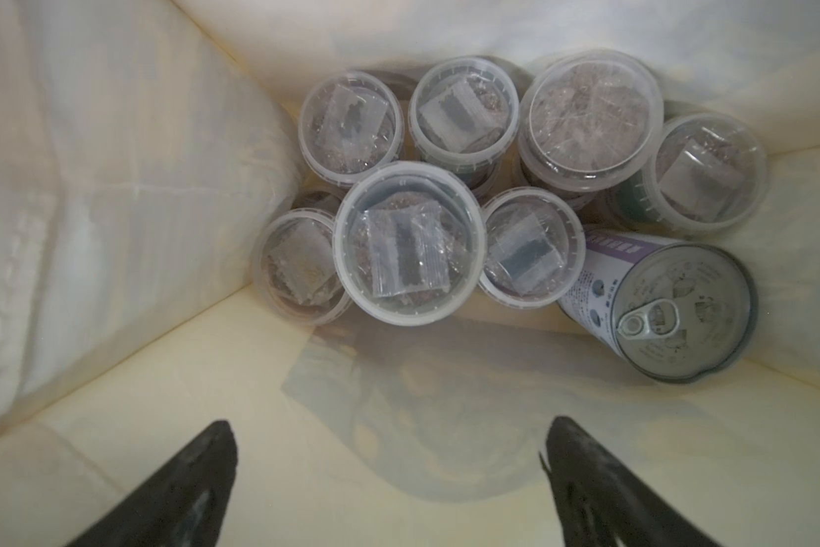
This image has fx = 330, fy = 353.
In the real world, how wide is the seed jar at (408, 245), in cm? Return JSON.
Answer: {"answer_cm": 6.8}
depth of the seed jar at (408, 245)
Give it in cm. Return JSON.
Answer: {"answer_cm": 15.3}
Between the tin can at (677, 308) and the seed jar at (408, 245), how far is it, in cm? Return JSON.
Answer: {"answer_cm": 15.3}
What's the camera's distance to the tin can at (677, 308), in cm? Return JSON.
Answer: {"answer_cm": 18.0}
